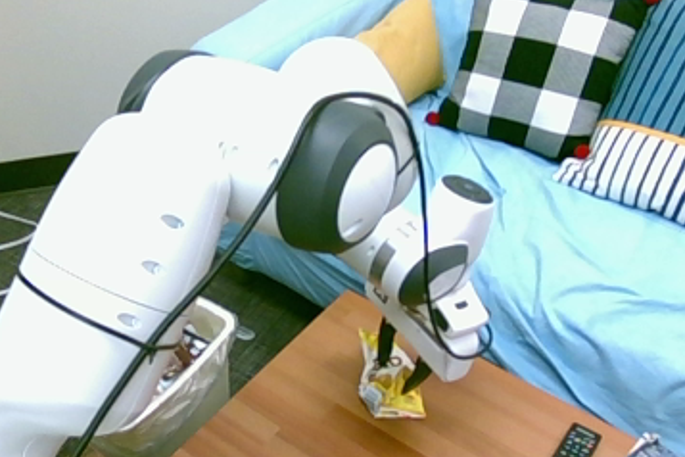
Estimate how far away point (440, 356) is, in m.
1.00
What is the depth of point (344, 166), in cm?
46.6
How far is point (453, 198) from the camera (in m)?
0.88
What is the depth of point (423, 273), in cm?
85.0
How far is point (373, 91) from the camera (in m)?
0.56
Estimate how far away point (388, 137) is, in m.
0.49
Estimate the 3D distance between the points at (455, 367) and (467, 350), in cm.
2.8
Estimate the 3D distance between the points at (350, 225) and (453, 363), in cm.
53.9
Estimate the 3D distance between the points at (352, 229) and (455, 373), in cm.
55.5
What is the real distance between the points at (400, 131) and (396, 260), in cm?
27.9
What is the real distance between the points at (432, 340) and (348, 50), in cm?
51.3
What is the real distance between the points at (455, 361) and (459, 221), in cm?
19.8
